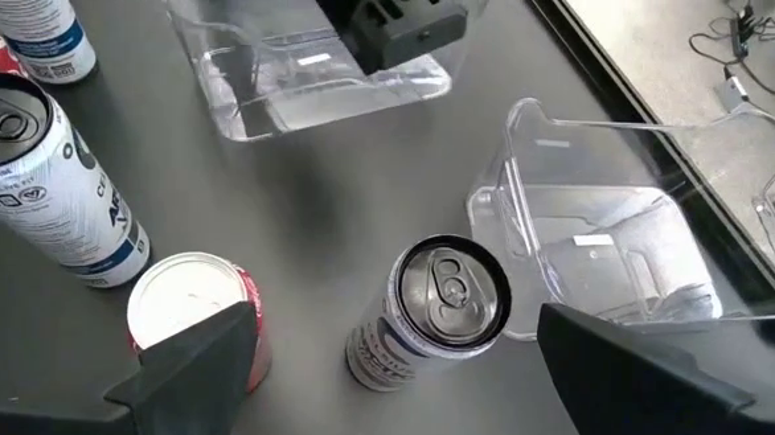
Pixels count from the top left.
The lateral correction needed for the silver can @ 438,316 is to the right.
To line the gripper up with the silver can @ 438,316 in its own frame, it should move 24 millimetres to the right and 41 millimetres down.
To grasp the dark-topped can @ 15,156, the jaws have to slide left.
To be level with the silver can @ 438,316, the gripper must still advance 66 millimetres.
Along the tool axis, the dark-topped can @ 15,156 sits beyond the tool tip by 88 millimetres.
